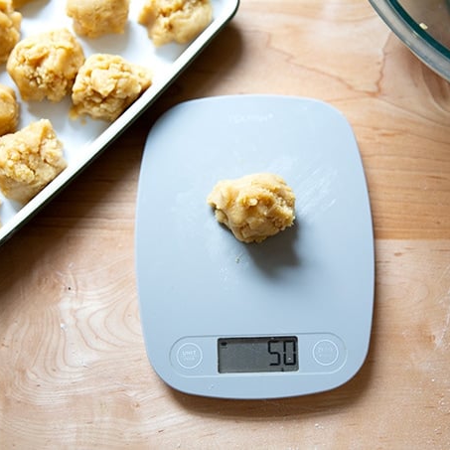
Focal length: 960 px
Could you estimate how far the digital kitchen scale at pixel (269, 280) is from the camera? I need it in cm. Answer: Roughly 65.0 cm from the viewpoint.
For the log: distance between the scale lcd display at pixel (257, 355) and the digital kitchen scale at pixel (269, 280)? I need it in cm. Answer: Best guess: 5.0 cm.
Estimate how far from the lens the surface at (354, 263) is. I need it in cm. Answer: 65.2 cm, roughly.
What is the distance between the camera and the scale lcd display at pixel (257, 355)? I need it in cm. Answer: Depth: 64.4 cm.
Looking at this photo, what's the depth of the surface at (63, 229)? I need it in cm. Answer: 66.8 cm.
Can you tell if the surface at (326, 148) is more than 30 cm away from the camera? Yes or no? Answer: yes
